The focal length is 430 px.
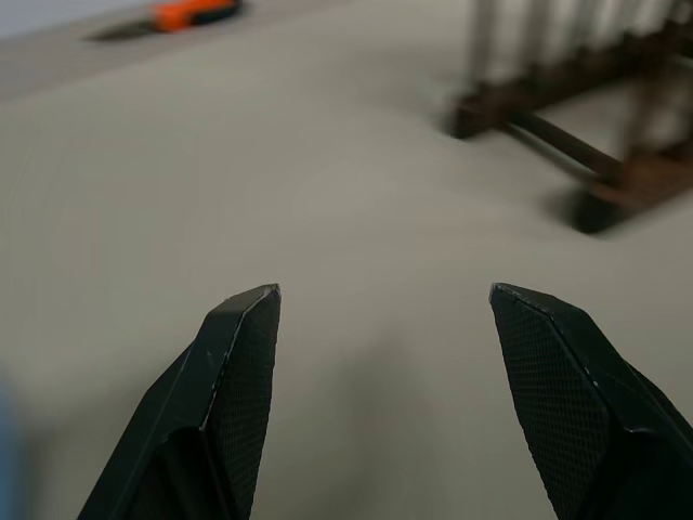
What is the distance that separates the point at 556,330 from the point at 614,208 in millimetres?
142

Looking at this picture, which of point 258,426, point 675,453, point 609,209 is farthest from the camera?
point 609,209

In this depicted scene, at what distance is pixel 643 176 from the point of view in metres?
0.19

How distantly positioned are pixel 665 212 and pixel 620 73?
13.7 centimetres

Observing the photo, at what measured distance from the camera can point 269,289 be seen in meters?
0.10

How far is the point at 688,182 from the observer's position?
0.654 ft

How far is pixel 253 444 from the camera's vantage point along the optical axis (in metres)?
0.07

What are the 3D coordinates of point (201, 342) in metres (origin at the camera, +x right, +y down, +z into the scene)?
(-0.024, 0.014, 0.071)

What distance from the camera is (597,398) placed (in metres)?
0.06

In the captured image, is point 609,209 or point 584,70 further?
point 584,70

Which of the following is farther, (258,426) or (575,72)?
(575,72)

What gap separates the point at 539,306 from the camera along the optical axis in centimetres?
8.2

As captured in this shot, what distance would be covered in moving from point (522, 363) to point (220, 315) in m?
0.06

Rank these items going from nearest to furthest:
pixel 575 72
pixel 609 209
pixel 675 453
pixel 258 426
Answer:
pixel 675 453 < pixel 258 426 < pixel 609 209 < pixel 575 72

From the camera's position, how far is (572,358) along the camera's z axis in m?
0.07

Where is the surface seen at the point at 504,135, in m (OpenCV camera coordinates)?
(0.093, -0.074, 0.251)

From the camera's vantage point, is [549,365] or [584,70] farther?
[584,70]

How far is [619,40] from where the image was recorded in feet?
0.92

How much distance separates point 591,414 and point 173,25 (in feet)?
1.71

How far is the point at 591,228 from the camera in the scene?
0.624ft

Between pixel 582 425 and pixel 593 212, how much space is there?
150mm

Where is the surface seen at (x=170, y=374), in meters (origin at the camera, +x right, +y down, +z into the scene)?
(-0.027, 0.018, 0.066)
